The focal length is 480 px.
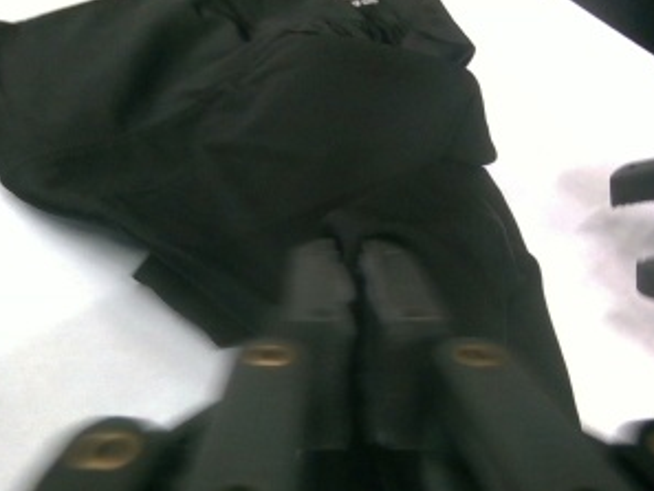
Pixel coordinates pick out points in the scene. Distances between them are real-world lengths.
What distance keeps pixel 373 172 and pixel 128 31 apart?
0.492ft

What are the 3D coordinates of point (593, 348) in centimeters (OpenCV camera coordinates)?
(11.9, 4.7, 22.0)

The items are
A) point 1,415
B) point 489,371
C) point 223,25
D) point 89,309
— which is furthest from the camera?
point 223,25

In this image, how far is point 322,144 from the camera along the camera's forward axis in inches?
7.87

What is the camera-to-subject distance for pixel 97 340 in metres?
0.16

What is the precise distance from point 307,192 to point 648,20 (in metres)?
0.51

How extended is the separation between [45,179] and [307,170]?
10.2 cm

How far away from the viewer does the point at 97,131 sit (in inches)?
7.68

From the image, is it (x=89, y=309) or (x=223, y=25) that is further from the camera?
(x=223, y=25)

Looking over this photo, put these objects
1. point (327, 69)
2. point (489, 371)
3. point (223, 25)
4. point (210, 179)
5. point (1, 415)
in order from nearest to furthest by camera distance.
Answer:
point (489, 371) < point (1, 415) < point (210, 179) < point (327, 69) < point (223, 25)

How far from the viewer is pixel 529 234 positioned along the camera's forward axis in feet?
0.84

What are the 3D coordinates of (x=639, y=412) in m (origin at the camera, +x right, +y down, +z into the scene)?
(0.131, 0.070, 0.205)

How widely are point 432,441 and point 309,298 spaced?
31 mm

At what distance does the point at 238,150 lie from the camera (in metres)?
0.20

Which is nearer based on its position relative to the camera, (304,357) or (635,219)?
(304,357)

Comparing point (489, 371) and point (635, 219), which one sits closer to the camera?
point (489, 371)

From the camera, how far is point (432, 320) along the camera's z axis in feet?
0.26

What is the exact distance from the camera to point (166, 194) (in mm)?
184

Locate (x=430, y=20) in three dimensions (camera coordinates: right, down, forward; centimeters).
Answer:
(7.0, -15.4, 33.3)

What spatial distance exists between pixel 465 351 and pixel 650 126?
39.1 centimetres

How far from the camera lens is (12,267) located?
163mm

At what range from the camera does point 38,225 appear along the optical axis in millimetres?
177

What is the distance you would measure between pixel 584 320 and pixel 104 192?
0.719 ft
